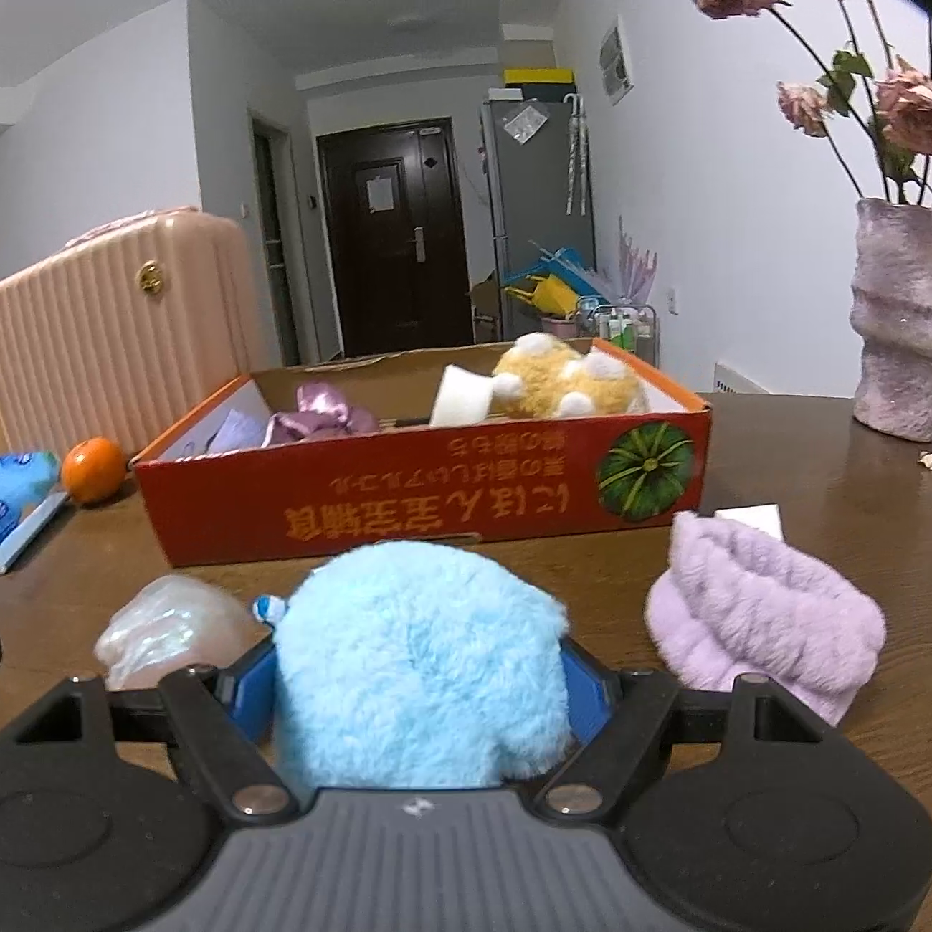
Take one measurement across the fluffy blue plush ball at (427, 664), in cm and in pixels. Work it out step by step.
True span ≈ 6.8 cm
Opposite edges: (274, 677), (565, 654)
Apparent span = √((565 − 274)² + (677 − 654)²) = 292 px
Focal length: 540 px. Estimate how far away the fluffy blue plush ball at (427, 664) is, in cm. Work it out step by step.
Distance = focal length × true span ÷ apparent span = 540 × 6.8 ÷ 292 = 12.6 cm
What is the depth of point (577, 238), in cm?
249.5
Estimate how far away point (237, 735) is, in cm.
7.2
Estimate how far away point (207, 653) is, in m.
0.164
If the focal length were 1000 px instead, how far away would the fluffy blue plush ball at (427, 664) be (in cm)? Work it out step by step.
Distance = focal length × true span ÷ apparent span = 1000 × 6.8 ÷ 292 = 23.3 cm
